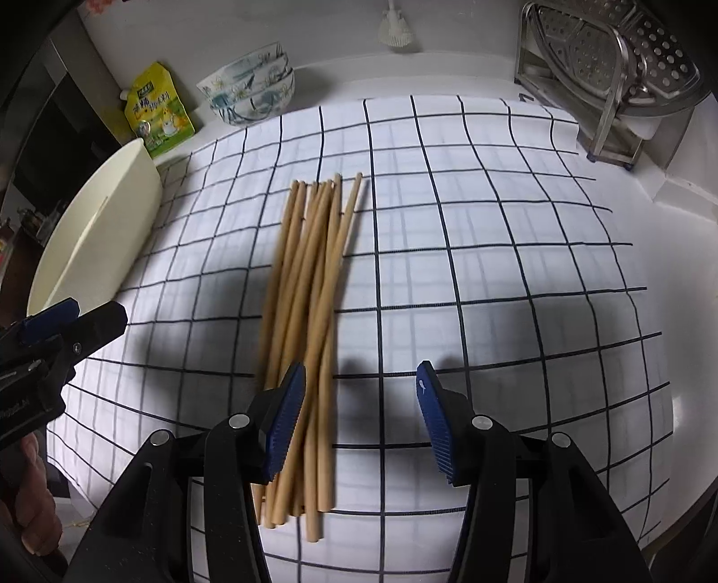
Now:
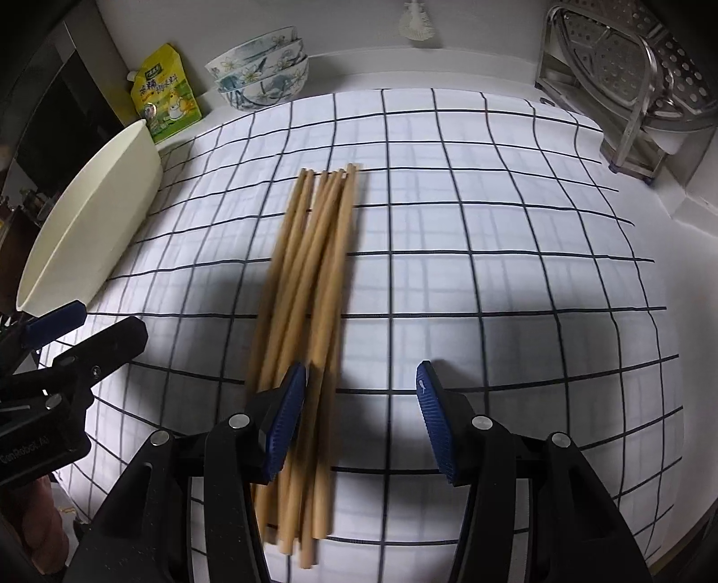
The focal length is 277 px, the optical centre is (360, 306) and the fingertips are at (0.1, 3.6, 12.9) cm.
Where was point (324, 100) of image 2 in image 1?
[311, 113]
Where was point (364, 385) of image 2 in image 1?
[357, 370]
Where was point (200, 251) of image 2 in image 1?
[205, 261]
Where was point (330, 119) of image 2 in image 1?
[318, 131]
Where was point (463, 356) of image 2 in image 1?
[444, 341]
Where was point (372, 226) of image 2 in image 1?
[360, 230]
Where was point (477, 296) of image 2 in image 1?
[456, 287]
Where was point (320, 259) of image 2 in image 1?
[314, 262]
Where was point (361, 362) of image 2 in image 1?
[354, 351]
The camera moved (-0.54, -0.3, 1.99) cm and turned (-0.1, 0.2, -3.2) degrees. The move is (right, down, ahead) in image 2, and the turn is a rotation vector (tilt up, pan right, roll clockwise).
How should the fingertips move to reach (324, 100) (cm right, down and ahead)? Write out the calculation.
Same point in image 1: (311, 113)
Lens distortion: too large to triangulate
Depth ≈ 21.4 cm
Right of the camera ≈ -3.6 cm
Down from the camera ≈ -20.1 cm
From the fingertips = (right, down, depth) - fingertips = (-3.6, -20.1, 21.4) - (0.1, 3.6, 12.9) = (-3.7, -23.7, 8.5) cm
Is that point where the fingertips would close? no
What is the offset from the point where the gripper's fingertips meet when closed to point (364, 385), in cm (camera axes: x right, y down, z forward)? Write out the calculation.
Same point in image 1: (357, 370)
Lens distortion: small
Without the rotation = (357, 370) rotated by (0.1, -0.2, 3.2) degrees = (352, 369)
Parallax in y = 369 - 385 = -16 px
Pixels from centre = 369 - 306 = 63 px
Depth = (focal length · move down - pixels from centre · move ahead) / parallax = (277 · (-0.3) - 63 · 1.99) / (-16) = (-83.1 - 125.37) / (-16) = -208.47 / (-16) = 13.0 cm
Right of the camera = (x - centre x) · depth / focal length = (364 - 360) · 13.0 / 277 = 0.2 cm
Down from the camera = (y - centre y) · depth / focal length = (385 - 306) · 13.0 / 277 = 3.7 cm
From the fingertips = (right, down, depth) - fingertips = (0.2, 3.7, 13.0) - (0.1, 3.6, 12.9) = (0.1, 0.1, 0.1) cm
Is that point where the fingertips would close? yes
